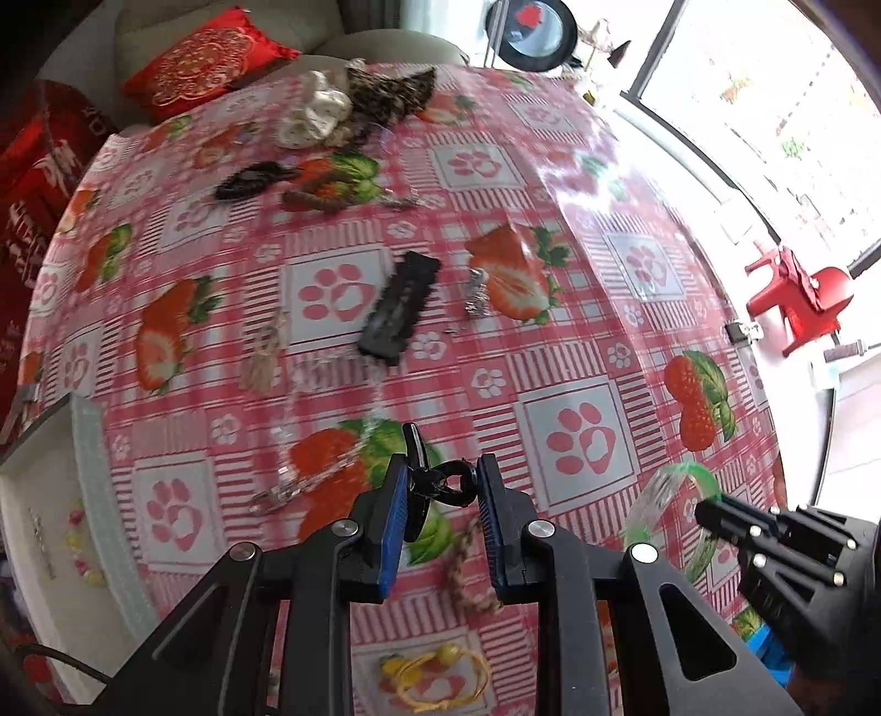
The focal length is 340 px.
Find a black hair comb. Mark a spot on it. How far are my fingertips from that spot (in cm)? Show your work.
Where the fingertips would meet: pixel (443, 464), depth ≈ 13.1 cm
Black hair comb: pixel (398, 309), depth ≈ 19.7 cm
Ahead = object depth − fingertip depth = 19.7 − 13.1 = 6.6 cm
Right of the fingertips ≈ -2.7 cm
Down from the fingertips ≈ -7.4 cm
Straight-line distance = √(ahead² + right² + down²) = √(6.6² + (-2.7)² + (-7.4)²) = 10.3 cm
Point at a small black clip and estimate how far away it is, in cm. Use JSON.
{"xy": [441, 482], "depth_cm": 11.5}
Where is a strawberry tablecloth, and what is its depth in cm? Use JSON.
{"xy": [578, 352], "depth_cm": 20.9}
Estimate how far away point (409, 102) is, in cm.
25.6
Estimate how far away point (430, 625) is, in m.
0.146
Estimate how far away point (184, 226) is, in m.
0.210
